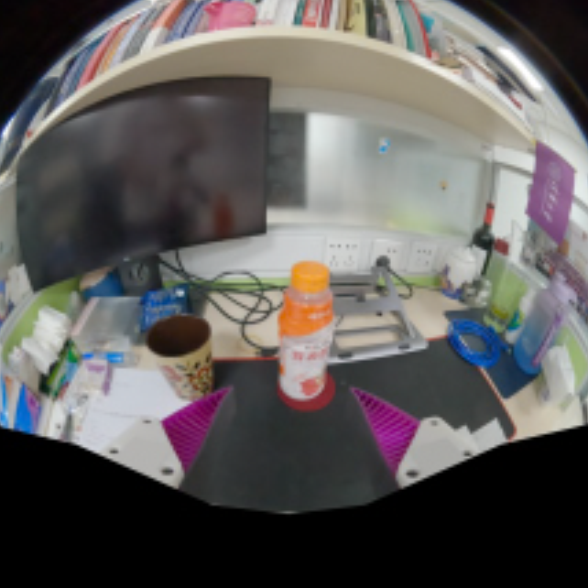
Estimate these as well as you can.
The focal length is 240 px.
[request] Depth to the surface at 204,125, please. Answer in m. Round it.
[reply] Roughly 0.30 metres.
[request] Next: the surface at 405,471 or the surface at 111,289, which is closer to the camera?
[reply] The surface at 405,471.
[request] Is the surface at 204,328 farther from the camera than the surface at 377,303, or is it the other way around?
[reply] The surface at 377,303.
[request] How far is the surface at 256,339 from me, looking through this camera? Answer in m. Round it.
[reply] Roughly 0.44 metres.
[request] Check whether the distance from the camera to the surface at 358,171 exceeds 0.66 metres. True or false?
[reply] False.
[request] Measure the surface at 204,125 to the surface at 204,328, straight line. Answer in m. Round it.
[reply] Roughly 0.33 metres.
